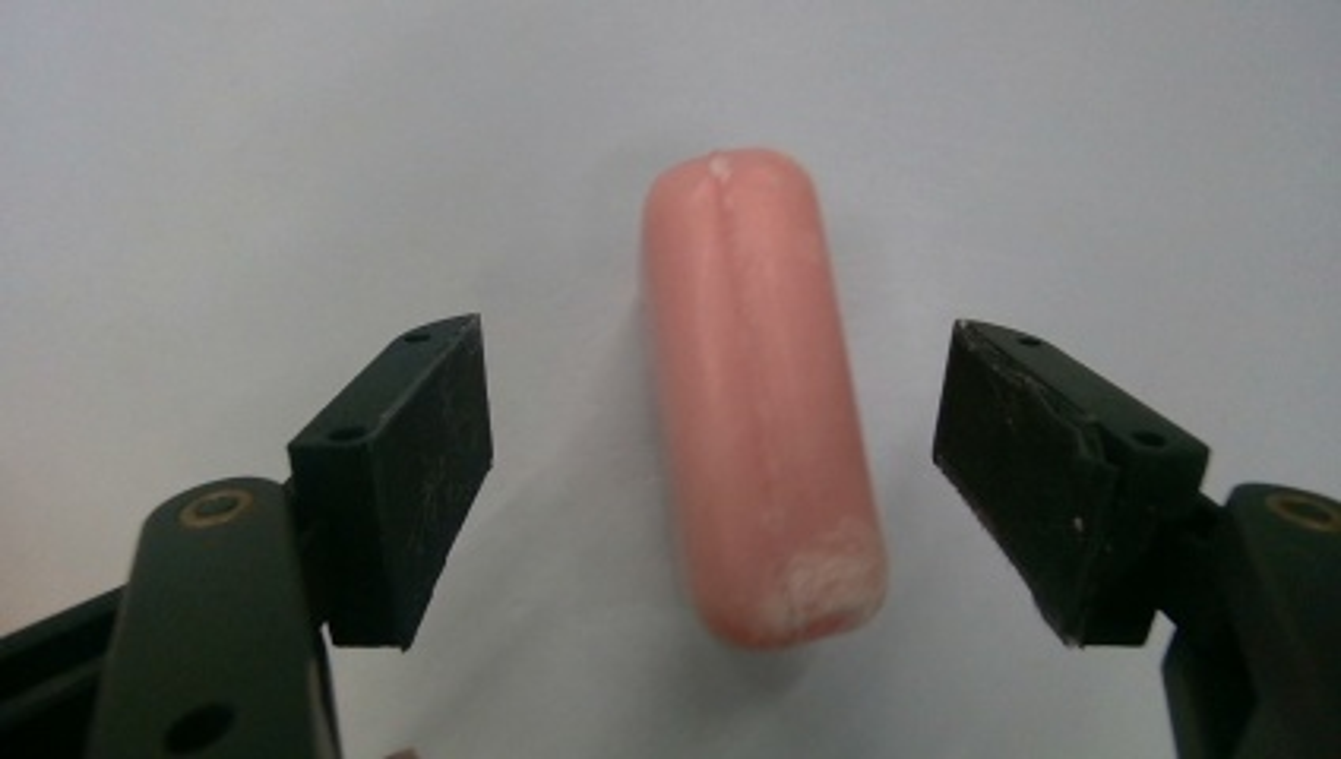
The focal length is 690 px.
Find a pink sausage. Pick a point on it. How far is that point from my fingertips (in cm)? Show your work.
Where the fingertips would meet: at (701, 350), depth ~ 10.8 cm
Pink sausage: at (776, 510), depth ~ 9.8 cm
Ahead = object depth - fingertip depth = 9.8 - 10.8 = -1.0 cm
Right of the fingertips ~ 1.0 cm
Down from the fingertips ~ 2.3 cm
Distance = sqrt(ahead**2 + right**2 + down**2) = sqrt((-1.0)**2 + 1.0**2 + 2.3**2) = 2.7 cm
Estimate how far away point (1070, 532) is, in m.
0.08
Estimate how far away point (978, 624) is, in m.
0.15
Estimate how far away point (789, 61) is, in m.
0.17
